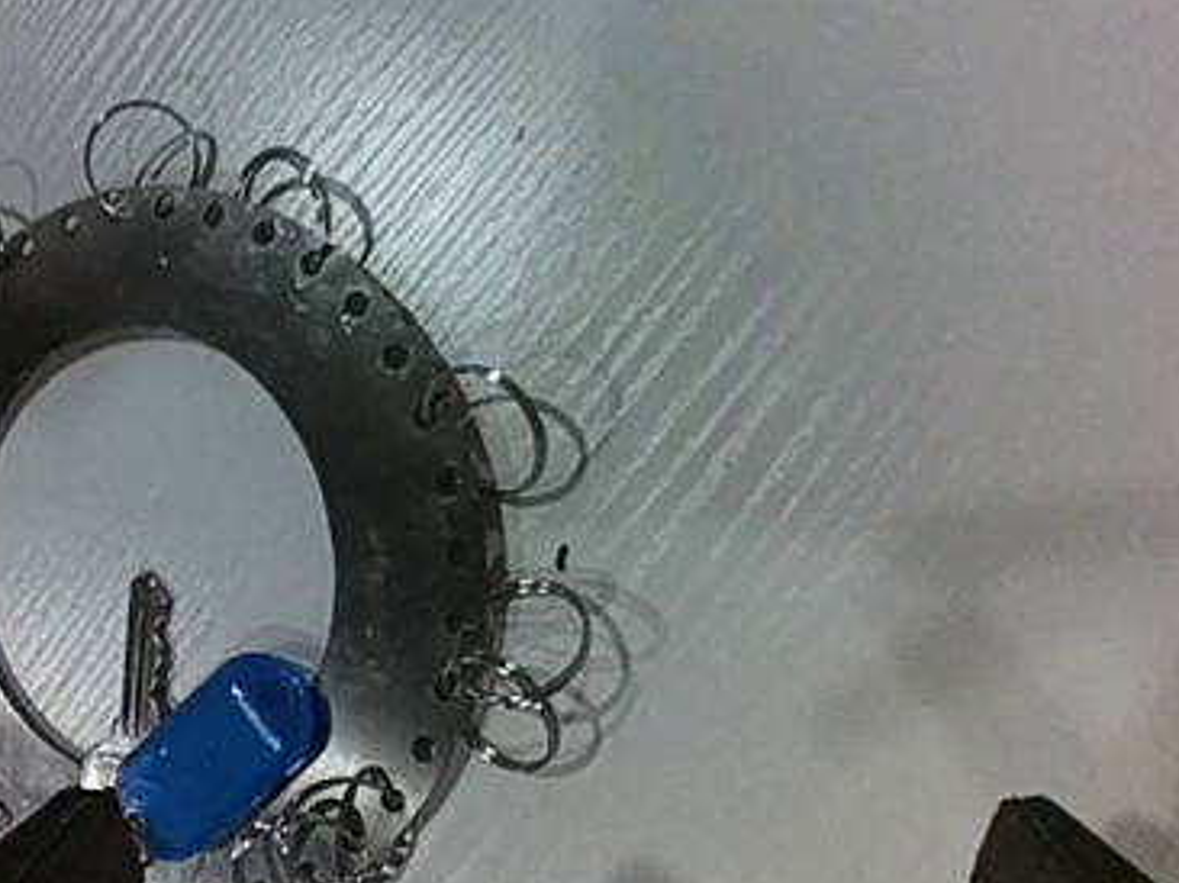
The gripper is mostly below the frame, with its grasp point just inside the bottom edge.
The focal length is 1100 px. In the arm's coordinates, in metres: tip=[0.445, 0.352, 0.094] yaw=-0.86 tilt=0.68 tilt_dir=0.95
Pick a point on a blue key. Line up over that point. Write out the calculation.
Blue key: pixel (246, 729)
Spot straight below the gripper: (650, 735)
Error right in the image ≈ -0.068 m
Error up in the image ≈ -0.002 m
Image right, in the arm's axes = (cos(yaw), sin(yaw)) = (cos(-0.86), sin(-0.86)) = (0.652, -0.758)
Image up, in the arm's axes = (-sin(yaw), cos(yaw)) = (0.758, 0.652)
Move = error right × image right + error up × image up = -0.068 × (0.652, -0.758) + (-0.002) × (0.758, 0.652) = (-0.046, 0.050) m
Target = tip + move = (0.445, 0.352) + (-0.046, 0.050) = (0.399, 0.402) m
Distance to move = √((-0.046)² + 0.050²) = 0.068 m
Lined up before moving (within 0.02 m)? 0.068 ≥ 0.02, so no
